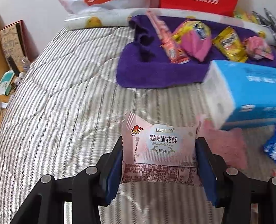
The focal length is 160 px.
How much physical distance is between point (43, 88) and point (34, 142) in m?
0.106

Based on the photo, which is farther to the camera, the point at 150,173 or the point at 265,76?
the point at 265,76

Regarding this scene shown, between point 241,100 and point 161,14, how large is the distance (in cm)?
29.9

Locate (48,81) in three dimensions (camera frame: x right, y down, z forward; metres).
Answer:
(-0.169, -0.052, 0.255)

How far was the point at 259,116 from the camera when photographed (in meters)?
0.160

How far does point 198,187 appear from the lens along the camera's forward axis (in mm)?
148

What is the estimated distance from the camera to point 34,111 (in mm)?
216

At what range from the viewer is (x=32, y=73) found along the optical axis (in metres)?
0.274

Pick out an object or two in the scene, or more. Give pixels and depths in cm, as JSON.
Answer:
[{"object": "pink packet", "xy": [161, 152], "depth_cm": 10.9}]

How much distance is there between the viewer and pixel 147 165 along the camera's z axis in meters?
0.109

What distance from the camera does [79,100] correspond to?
0.226 meters

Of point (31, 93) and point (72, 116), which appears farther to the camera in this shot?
point (31, 93)

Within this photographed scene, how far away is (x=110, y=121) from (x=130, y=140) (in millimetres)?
88

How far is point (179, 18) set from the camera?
0.330 m

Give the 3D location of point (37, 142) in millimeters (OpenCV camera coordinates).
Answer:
(-140, 44, 184)

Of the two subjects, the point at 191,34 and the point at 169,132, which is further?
the point at 191,34

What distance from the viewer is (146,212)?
5.40 inches

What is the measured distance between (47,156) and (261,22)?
2.299 feet
